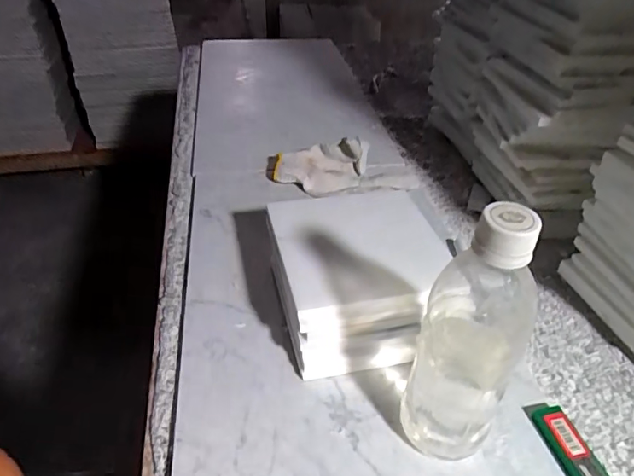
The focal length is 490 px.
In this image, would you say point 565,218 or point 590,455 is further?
point 565,218

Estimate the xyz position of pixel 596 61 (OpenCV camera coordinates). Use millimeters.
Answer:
(264, -166, 465)

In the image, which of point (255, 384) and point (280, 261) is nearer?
point (255, 384)

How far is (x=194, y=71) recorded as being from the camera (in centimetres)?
102.9

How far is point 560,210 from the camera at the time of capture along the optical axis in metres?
0.570

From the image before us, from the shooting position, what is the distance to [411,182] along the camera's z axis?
0.646m

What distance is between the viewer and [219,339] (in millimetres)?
450

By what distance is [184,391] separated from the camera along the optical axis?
40.8 cm

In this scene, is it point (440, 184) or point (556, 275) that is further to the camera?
point (440, 184)

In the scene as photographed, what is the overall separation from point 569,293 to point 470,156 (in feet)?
0.841

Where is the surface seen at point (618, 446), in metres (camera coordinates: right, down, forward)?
(0.240, 0.166, 0.393)

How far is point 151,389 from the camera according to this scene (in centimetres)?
41.9

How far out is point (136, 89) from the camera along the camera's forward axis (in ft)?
6.359

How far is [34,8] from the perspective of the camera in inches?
73.75

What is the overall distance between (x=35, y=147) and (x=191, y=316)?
1772mm

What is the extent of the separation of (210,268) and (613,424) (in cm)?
39.8

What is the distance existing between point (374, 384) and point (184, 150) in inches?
19.36

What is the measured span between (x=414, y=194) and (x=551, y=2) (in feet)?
0.869

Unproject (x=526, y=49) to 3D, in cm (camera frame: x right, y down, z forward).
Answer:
(21.2, -19.1, 50.0)

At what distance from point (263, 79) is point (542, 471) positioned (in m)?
0.811

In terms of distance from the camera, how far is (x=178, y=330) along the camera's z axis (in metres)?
0.469

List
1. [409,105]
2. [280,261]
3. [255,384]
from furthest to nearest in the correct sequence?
[409,105], [280,261], [255,384]

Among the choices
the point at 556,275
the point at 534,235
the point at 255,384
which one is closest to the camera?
the point at 534,235
